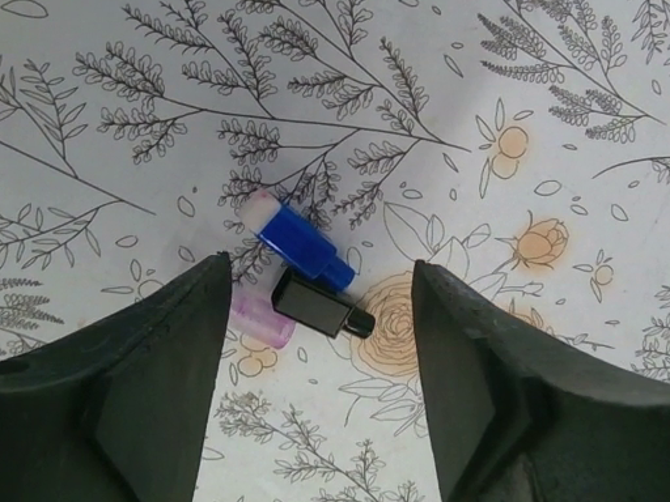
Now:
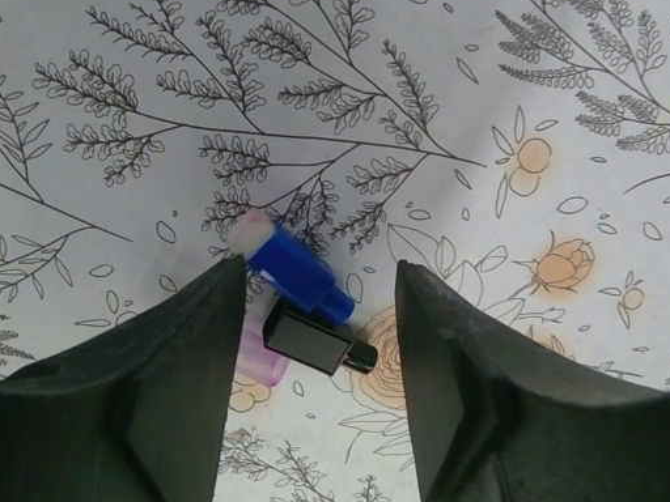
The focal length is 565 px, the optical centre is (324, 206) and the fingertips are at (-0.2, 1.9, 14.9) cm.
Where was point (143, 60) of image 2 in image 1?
[170, 52]
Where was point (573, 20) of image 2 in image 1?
[545, 23]
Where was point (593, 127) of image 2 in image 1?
[564, 117]
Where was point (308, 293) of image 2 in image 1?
[312, 263]
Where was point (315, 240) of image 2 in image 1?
[319, 216]
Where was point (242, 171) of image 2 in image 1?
[255, 152]
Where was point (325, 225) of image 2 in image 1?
[328, 202]
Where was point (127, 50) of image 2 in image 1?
[157, 42]
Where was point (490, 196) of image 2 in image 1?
[474, 178]
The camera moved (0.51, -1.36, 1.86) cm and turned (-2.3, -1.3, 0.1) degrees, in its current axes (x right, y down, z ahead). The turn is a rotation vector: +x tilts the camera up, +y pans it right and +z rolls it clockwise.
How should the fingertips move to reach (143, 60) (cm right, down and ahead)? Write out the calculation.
Same point in image 1: (170, 52)
Lens distortion: small
Corrected for the turn = (170, 52) rotated by (2.3, 1.3, -0.1) degrees = (182, 29)
Shift in x = 182 − 143 = 39 px
Pixels from centre = 182 − 324 = -142 px
Depth = (focal length × move right − pixels from centre × move ahead) / shift = (565 × 0.51 − (-142) × 1.86) / 39 = (288.15 − (-264.12)) / 39 = 552.27 / 39 = 14.2 cm
Right of the camera = (x − centre x) × depth / focal length = (143 − 324) × 14.2 / 565 = -4.5 cm
Down from the camera = (y − centre y) × depth / focal length = (60 − 206) × 14.2 / 565 = -3.7 cm
From the fingertips = (right, down, depth) − fingertips = (-4.5, -3.7, 14.2) − (-0.2, 1.9, 14.9) = (-4.3, -5.6, -0.7) cm
Would closing now pinch that exact spot? no
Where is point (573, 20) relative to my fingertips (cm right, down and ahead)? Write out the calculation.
Same point in image 1: (545, 23)
Lens distortion: small
Corrected for the turn = (545, 23) rotated by (2.3, 1.3, -0.1) degrees = (563, -5)
Shift in y = -5 − 20 = -25 px
Pixels from centre = -5 − 206 = -211 px
Depth = (focal length × move down − pixels from centre × move ahead) / shift = (565 × (-1.36) − (-211) × 1.86) / (-25) = (-768.4 − (-392.46)) / (-25) = -375.94 / (-25) = 15.0 cm
Right of the camera = (x − centre x) × depth / focal length = (573 − 324) × 15.0 / 565 = 6.6 cm
Down from the camera = (y − centre y) × depth / focal length = (20 − 206) × 15.0 / 565 = -4.9 cm
From the fingertips = (right, down, depth) − fingertips = (6.6, -4.9, 15.0) − (-0.2, 1.9, 14.9) = (6.8, -6.8, 0.1) cm
Would closing now pinch that exact spot? no
